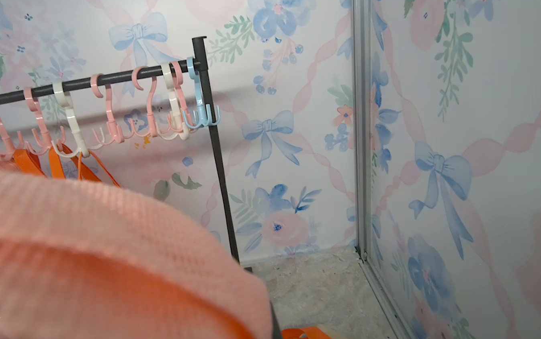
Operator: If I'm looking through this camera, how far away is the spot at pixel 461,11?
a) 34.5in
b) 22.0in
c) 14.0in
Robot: c)
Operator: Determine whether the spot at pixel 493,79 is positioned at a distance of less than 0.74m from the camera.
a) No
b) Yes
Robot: b)
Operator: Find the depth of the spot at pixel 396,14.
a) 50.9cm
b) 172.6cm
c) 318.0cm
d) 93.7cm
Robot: a)
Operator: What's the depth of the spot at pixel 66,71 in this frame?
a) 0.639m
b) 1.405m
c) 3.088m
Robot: a)
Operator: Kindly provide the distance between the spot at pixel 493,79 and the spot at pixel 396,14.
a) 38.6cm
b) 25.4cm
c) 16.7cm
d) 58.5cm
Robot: b)
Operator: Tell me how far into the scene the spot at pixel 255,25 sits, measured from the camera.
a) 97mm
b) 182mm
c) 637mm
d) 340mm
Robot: c)
